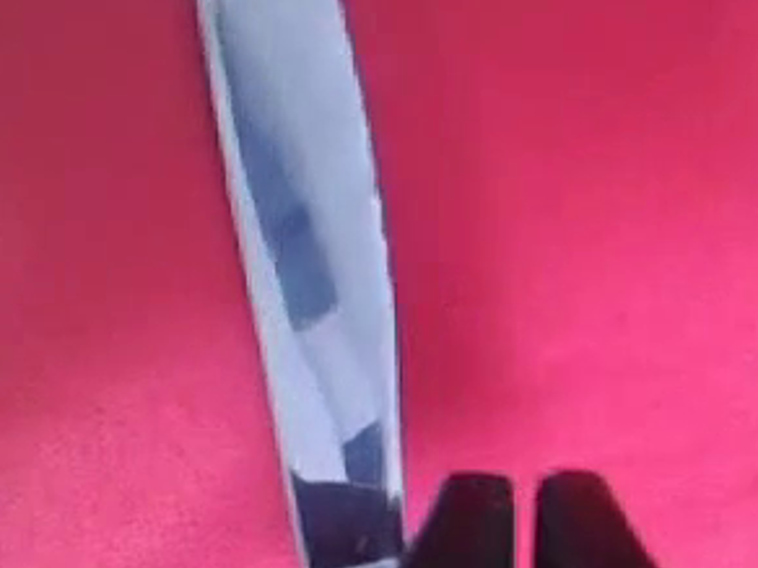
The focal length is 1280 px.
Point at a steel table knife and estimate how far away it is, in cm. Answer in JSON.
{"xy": [294, 185], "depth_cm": 14.3}
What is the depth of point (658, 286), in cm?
14.4
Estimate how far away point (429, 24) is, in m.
0.15
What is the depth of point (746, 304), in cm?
14.5
